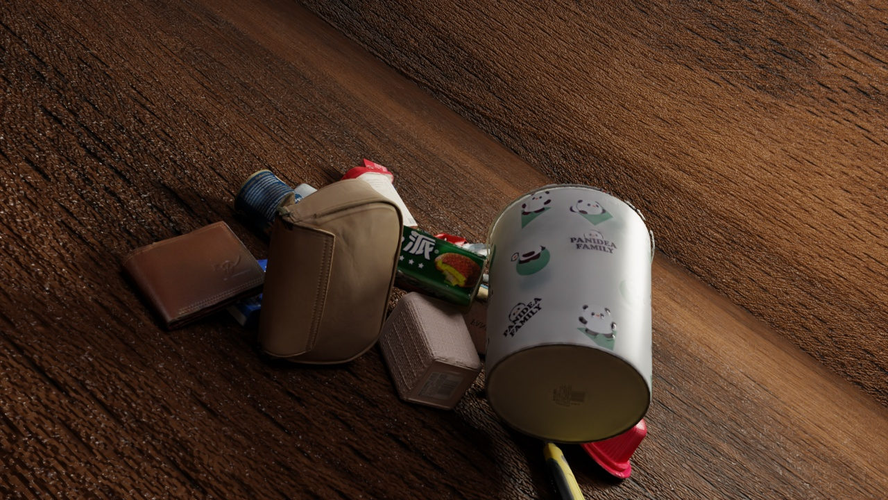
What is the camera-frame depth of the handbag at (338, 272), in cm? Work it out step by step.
Edges: (330, 184), (330, 364)
Physical size across the view ≈ 19.5 cm
Size in pixels = 364 − 184 = 180 px
Focal length ≈ 640 px
Distance from the camera = focal length × physical size / size in pixels = 640 × 19.5 / 180 = 69.3 cm
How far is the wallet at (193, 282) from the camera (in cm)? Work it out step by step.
Edges: (142, 296), (248, 250)
Physical size across the view ≈ 12.3 cm
Size in pixels = √((248 − 142)² + (296 − 250)²) = 116 px
Distance from the camera = focal length × physical size / size in pixels = 640 × 12.3 / 116 = 67.9 cm
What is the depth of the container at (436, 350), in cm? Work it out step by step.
Edges: (429, 297), (430, 406)
Physical size across the view ≈ 13.4 cm
Size in pixels = √((430 − 429)² + (406 − 297)²) = 109 px
Distance from the camera = focal length × physical size / size in pixels = 640 × 13.4 / 109 = 78.7 cm
